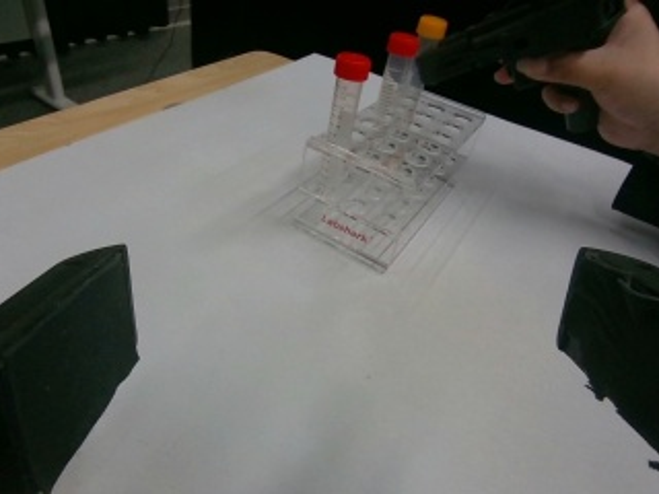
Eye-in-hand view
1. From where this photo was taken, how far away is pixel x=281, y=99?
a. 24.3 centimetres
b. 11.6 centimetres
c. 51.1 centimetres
c. 51.1 centimetres
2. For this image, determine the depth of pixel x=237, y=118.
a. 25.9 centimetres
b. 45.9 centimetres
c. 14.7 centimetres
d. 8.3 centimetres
b. 45.9 centimetres
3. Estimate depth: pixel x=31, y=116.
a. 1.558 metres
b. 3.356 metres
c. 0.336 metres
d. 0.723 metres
a. 1.558 metres
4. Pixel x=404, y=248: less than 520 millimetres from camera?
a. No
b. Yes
b. Yes
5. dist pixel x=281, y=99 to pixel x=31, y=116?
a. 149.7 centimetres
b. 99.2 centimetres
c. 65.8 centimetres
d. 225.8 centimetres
a. 149.7 centimetres
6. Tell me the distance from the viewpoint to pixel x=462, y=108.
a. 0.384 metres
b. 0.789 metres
a. 0.384 metres
